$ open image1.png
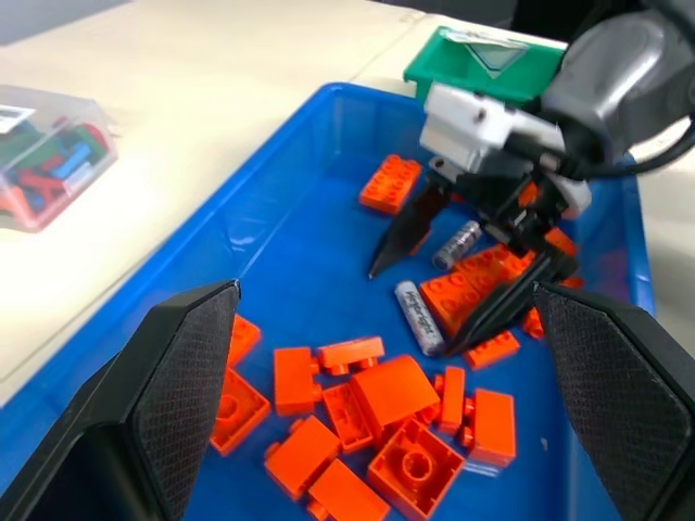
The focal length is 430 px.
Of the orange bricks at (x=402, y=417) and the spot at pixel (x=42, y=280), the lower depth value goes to the orange bricks at (x=402, y=417).
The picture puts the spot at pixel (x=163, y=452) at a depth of 6 centimeters.
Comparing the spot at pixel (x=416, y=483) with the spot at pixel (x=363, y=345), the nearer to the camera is the spot at pixel (x=416, y=483).
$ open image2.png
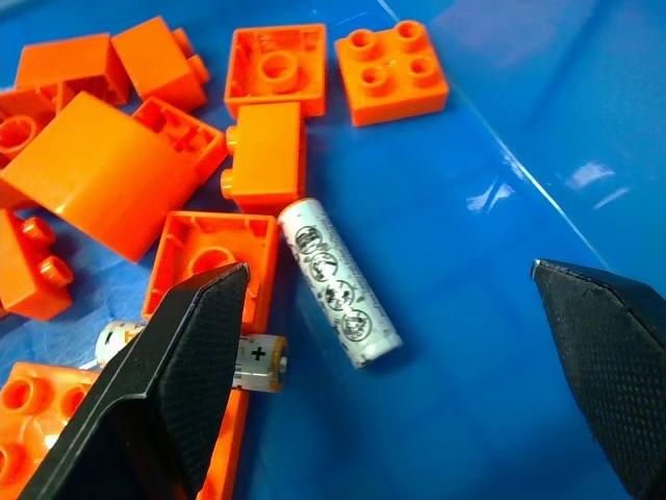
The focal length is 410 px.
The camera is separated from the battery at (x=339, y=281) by 11 centimeters.
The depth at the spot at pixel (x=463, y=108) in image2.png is 15 centimeters.
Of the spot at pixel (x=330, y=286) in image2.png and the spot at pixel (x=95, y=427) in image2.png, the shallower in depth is the spot at pixel (x=95, y=427) in image2.png.
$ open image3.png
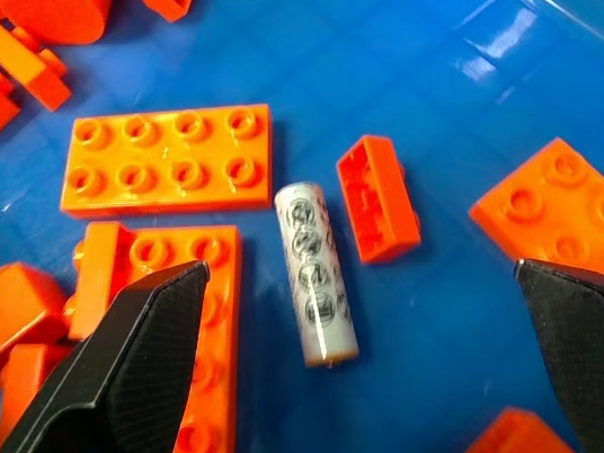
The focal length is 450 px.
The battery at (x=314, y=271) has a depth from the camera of 11 centimeters.
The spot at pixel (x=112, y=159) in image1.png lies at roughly 37 centimeters from the camera.
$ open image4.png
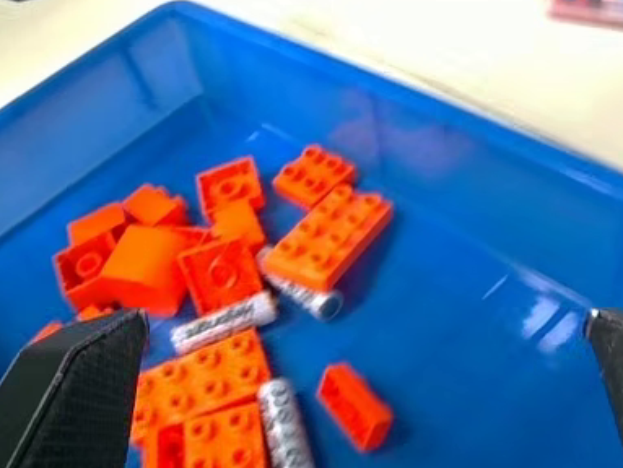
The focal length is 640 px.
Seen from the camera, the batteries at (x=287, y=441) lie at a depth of 22 centimeters.
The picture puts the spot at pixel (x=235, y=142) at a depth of 36 centimeters.
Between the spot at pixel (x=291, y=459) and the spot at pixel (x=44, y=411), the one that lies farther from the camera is the spot at pixel (x=291, y=459).
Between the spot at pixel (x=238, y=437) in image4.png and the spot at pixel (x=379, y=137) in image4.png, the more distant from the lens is the spot at pixel (x=379, y=137) in image4.png.
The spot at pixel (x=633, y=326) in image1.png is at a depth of 7 centimeters.
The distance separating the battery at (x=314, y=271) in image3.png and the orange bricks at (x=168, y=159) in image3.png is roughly 6 centimeters.
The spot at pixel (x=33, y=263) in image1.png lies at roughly 29 centimeters from the camera.
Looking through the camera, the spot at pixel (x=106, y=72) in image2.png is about 14 centimeters away.
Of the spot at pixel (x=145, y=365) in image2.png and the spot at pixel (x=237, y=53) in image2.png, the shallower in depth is the spot at pixel (x=145, y=365) in image2.png.
